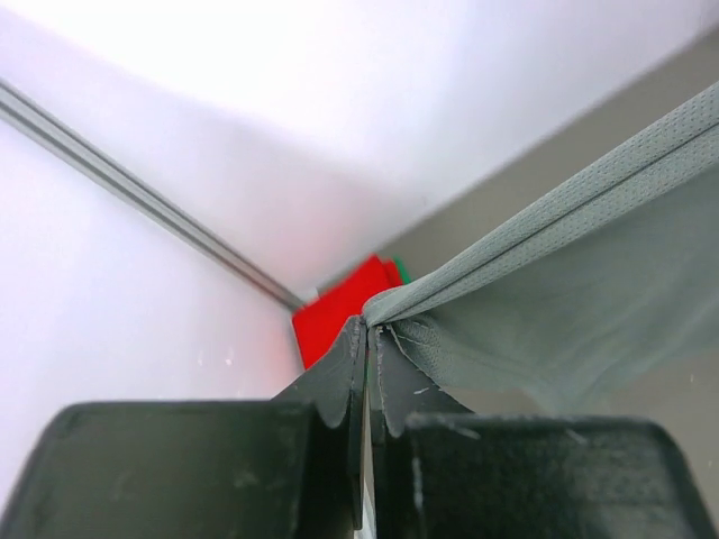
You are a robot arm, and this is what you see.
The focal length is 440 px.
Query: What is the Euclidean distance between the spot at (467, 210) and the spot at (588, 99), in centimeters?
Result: 29.2 centimeters.
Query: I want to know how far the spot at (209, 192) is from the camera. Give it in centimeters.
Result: 73.8 centimeters.
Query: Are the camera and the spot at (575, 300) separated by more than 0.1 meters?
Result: Yep.
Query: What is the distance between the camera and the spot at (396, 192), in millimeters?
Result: 832 millimeters.
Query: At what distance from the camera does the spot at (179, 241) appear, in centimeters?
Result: 72.4 centimeters.
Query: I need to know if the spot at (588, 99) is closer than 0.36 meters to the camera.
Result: Nope.
